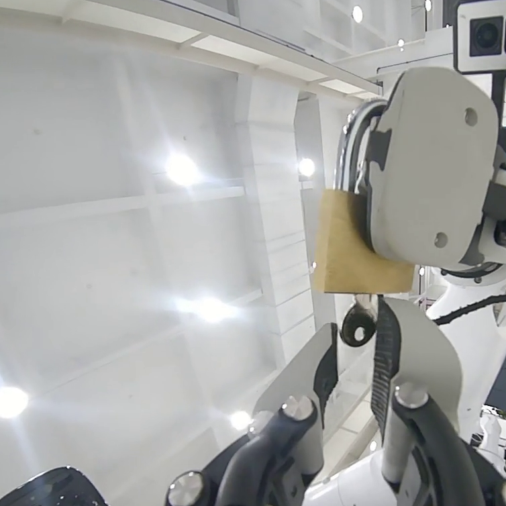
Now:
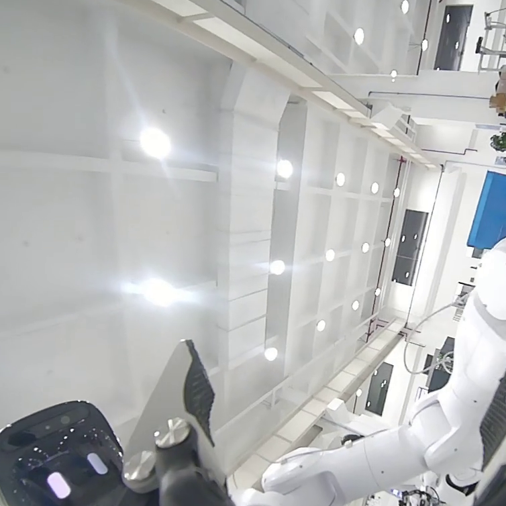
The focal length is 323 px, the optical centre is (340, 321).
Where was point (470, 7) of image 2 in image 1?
out of view
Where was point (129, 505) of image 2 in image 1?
on the gripper
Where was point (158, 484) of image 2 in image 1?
on the gripper
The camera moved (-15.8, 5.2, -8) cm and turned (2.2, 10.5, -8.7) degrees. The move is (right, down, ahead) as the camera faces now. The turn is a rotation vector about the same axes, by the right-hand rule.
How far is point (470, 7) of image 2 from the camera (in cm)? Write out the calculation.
Same point in image 1: out of view, so can't triangulate
Depth: about 538.7 cm
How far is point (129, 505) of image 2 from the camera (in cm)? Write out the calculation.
Same point in image 1: it moves with the camera, so can't triangulate
Depth: about 7.4 cm
